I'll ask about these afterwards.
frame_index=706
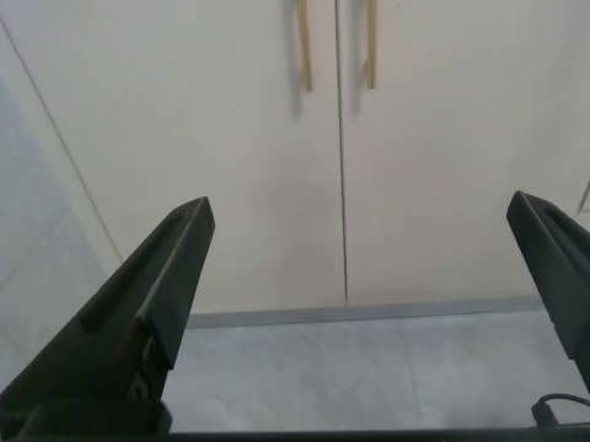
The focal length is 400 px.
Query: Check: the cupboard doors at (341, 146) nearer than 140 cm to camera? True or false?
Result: true
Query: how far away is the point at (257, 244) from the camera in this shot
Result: 70.8 cm
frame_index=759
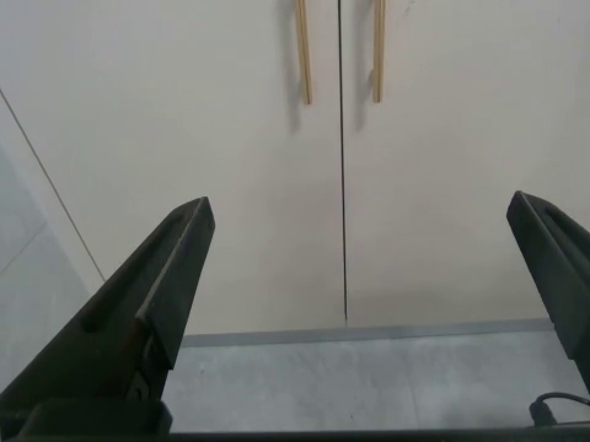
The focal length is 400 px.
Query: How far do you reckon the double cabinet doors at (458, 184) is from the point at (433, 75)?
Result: 16.7 cm
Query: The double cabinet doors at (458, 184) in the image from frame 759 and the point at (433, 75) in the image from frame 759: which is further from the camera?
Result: the double cabinet doors at (458, 184) in the image from frame 759
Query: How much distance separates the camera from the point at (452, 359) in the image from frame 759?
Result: 78.7 cm
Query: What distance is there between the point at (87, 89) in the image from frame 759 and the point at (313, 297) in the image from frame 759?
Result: 45.4 cm
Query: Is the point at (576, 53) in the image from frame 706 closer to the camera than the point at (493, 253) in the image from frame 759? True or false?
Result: true
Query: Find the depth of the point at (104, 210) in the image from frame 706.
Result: 67.3 cm
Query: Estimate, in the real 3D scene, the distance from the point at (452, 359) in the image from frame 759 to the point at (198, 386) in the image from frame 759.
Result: 51.1 cm
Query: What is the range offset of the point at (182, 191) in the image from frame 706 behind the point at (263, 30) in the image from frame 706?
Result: 14.9 cm
